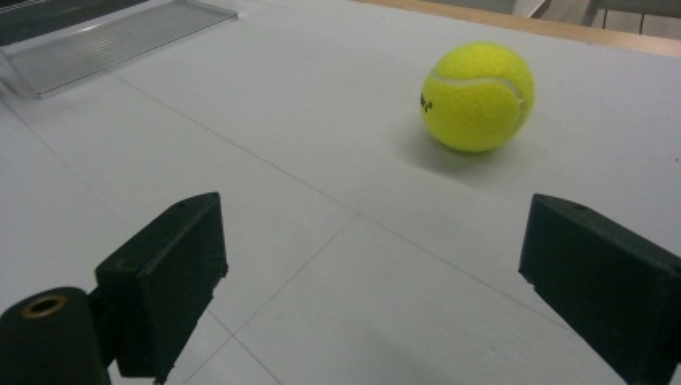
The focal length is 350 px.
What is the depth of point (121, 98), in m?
0.33
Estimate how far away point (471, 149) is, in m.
0.22
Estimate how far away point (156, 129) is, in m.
0.29
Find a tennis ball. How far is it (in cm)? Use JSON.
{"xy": [479, 84], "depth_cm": 19.1}
